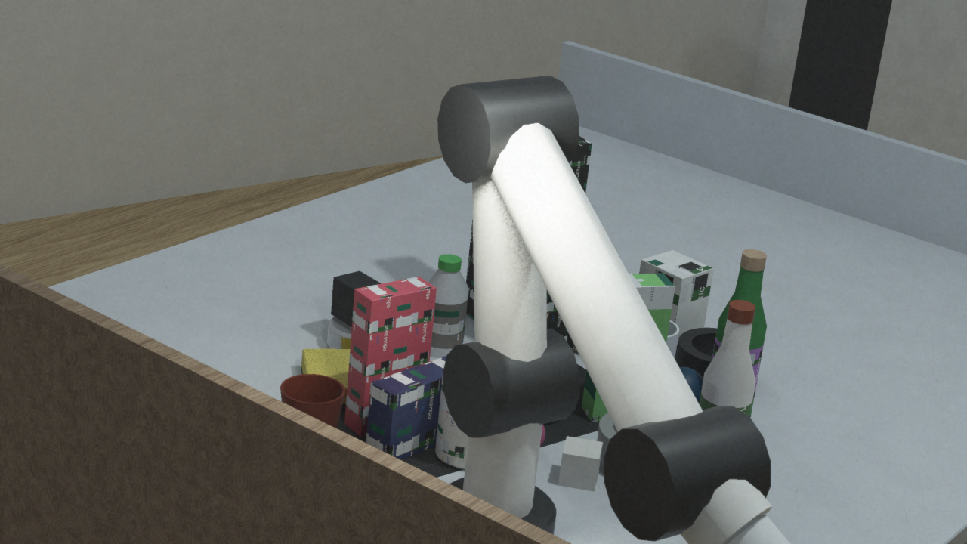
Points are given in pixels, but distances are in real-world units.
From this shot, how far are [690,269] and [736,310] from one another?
14.58 inches

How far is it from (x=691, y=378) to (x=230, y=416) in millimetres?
707

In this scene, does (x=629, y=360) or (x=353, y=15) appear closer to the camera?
(x=629, y=360)

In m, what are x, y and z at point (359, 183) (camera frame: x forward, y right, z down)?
(5.167, -0.361, -0.260)

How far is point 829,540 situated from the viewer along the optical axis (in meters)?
2.00

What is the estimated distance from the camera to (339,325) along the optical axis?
7.599 ft

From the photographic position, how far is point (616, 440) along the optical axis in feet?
5.09

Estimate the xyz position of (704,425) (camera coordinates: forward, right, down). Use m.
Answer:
(1.541, 0.193, 0.134)

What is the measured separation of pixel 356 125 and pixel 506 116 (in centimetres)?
348.5

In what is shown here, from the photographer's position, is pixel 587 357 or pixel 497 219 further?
pixel 497 219

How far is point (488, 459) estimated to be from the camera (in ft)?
6.17

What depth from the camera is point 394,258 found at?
263.0 centimetres

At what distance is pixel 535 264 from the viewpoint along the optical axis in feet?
5.62

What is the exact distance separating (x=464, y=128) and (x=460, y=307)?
0.56 m

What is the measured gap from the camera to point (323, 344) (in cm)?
234.0

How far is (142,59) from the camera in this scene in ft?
15.42

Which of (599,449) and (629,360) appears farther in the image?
(599,449)
